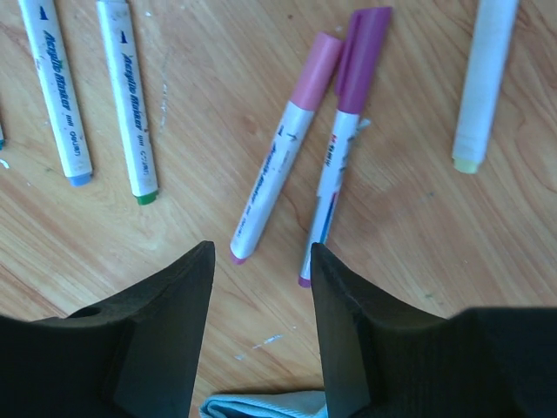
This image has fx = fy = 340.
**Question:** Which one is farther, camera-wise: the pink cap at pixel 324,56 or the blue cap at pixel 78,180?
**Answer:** The blue cap.

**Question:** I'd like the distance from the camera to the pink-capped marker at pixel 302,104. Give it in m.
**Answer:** 0.15 meters.

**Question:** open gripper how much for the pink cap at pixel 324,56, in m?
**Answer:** 0.01 meters.

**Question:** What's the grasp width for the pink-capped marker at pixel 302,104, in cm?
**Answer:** 1 centimeter.

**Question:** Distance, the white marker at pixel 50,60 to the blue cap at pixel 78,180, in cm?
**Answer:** 6 centimeters.

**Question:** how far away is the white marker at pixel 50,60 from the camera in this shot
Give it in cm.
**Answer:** 15 centimeters.

